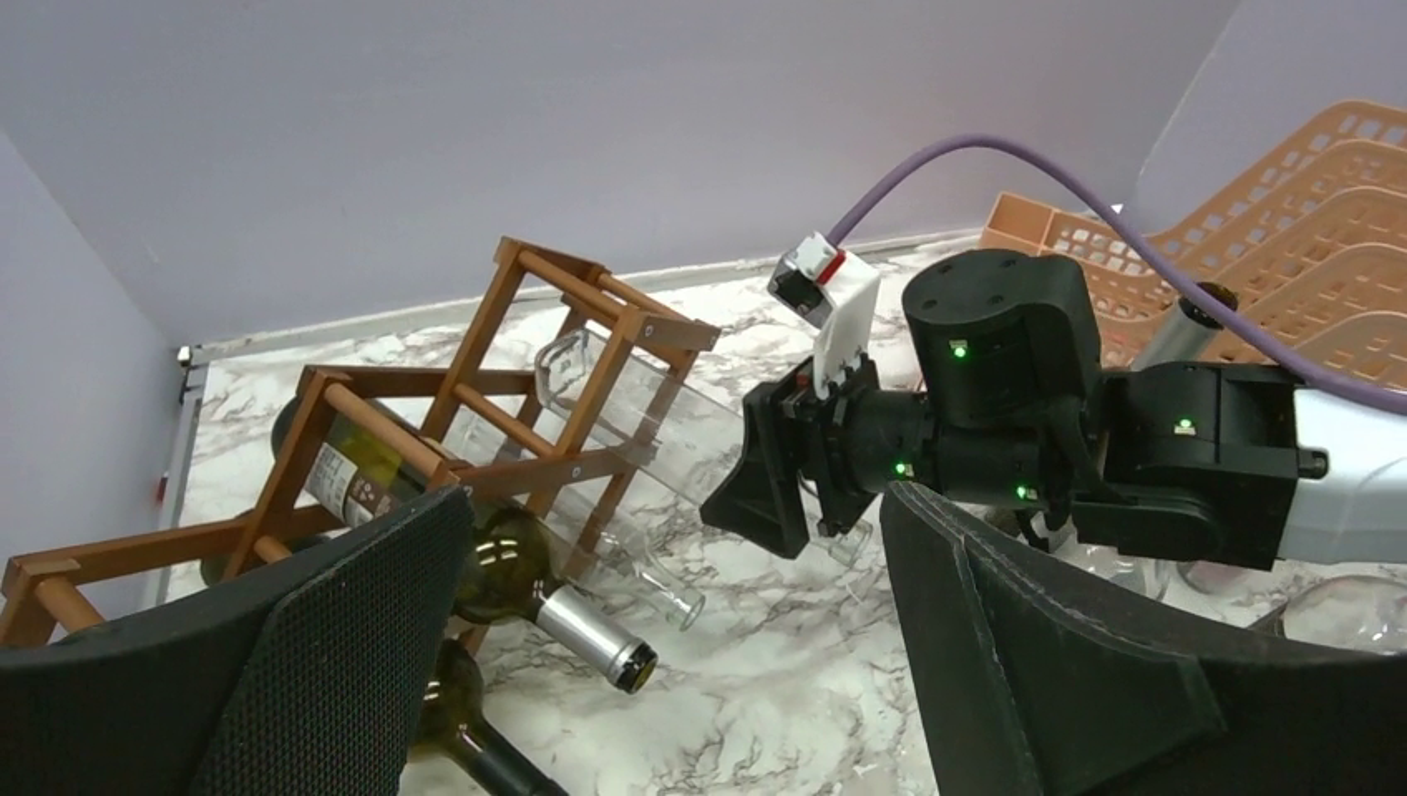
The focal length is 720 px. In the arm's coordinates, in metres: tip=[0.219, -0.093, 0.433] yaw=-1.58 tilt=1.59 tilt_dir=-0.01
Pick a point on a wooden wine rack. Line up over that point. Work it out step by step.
Wooden wine rack: pixel (45, 604)
Going straight down, the gripper lands: below the picture
Error right in the picture: about -0.278 m
Error up in the picture: about 0.062 m
Picture right, in the arm's axes = (cos(yaw), sin(yaw)) = (cos(-1.58), sin(-1.58)) = (-0.009, -1.000)
Picture up, in the arm's axes = (-sin(yaw), cos(yaw)) = (1.000, -0.009)
Move = error right * picture right + error up * picture up = -0.278 * (-0.009, -1.000) + 0.062 * (1.000, -0.009) = (0.065, 0.277) m
Goal = tip + move = (0.219, -0.093) + (0.065, 0.277) = (0.284, 0.184) m
Length of the move = sqrt(0.065^2 + 0.277^2) = 0.285 m
Lined up already (within 0.02 m)? 0.285 >= 0.02, so no
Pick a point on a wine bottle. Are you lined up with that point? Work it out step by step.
Wine bottle: pixel (457, 730)
Going straight down, the gripper lands: below the picture
Error right in the picture: about -0.121 m
Error up in the picture: about 0.053 m
Picture right, in the arm's axes = (cos(yaw), sin(yaw)) = (cos(-1.58), sin(-1.58)) = (-0.009, -1.000)
Picture up, in the arm's axes = (-sin(yaw), cos(yaw)) = (1.000, -0.009)
Move = error right * picture right + error up * picture up = -0.121 * (-0.009, -1.000) + 0.053 * (1.000, -0.009) = (0.054, 0.121) m
Goal = tip + move = (0.219, -0.093) + (0.054, 0.121) = (0.273, 0.028) m
Length of the move = sqrt(0.054^2 + 0.121^2) = 0.133 m
Lined up (within 0.02 m)? 0.133 >= 0.02, so no
